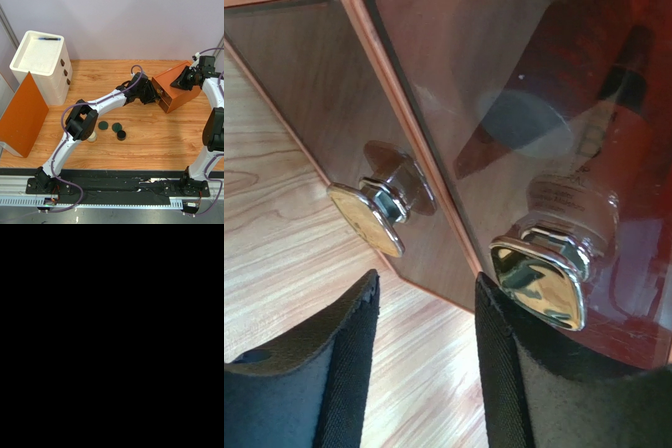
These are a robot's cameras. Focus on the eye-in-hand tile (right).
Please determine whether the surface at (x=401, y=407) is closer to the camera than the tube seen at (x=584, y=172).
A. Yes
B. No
B
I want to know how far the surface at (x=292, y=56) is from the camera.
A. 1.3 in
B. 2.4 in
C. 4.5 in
C
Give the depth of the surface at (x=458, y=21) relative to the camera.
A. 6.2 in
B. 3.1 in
B
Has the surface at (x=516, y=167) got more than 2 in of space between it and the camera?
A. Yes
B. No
A
